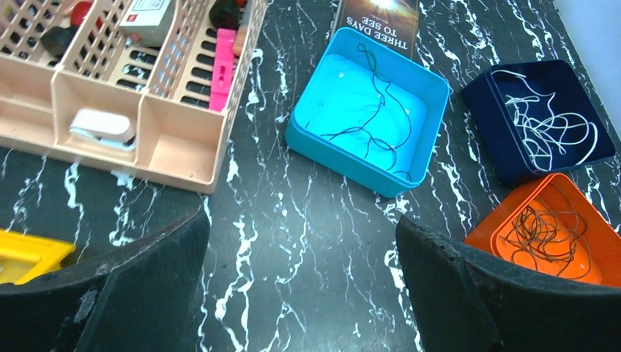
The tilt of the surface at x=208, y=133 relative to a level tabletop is 89 degrees.
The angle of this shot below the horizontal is 66 degrees.
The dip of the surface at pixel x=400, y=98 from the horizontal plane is 1 degree.
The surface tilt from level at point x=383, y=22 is 3 degrees.
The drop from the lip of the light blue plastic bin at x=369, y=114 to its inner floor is 5.5 cm.
